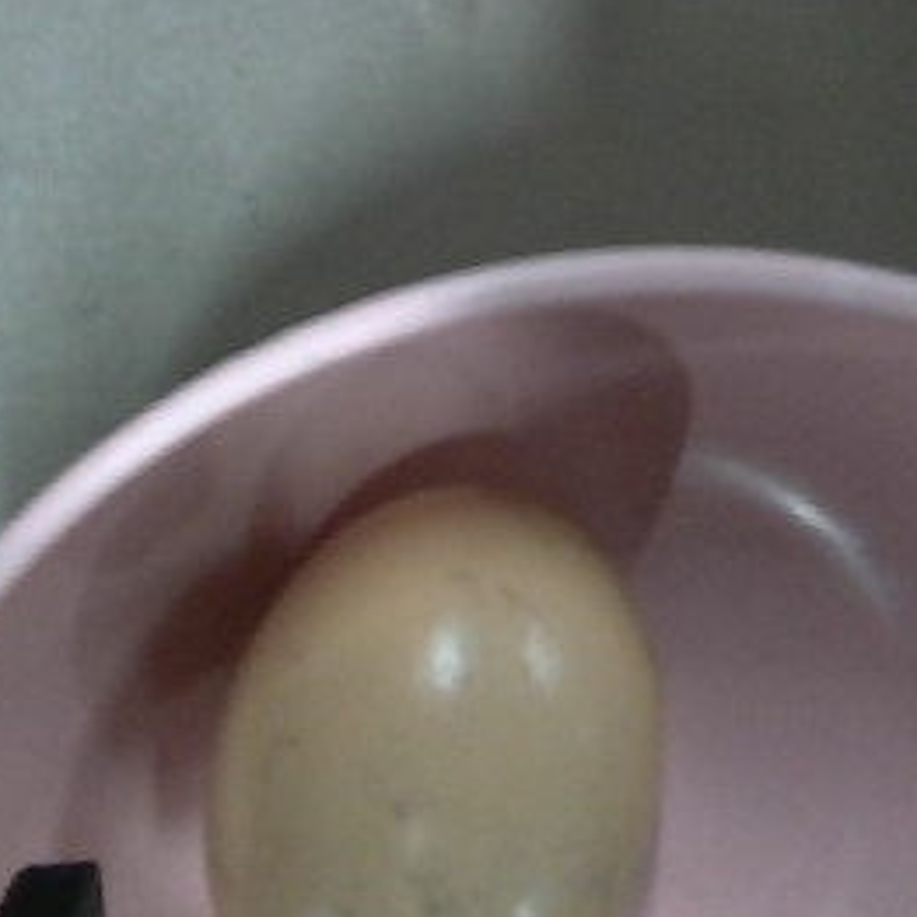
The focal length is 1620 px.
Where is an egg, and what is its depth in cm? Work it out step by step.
Location: (439, 736)
Opposite edges: (211, 780), (659, 780)
Apparent size = 659 − 211 = 448 px
Real size ≈ 4.1 cm
Distance = focal length × real size ÷ apparent size = 1620 × 4.1 ÷ 448 = 14.8 cm
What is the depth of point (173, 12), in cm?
16.3
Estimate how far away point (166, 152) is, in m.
0.166
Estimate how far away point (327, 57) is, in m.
0.165
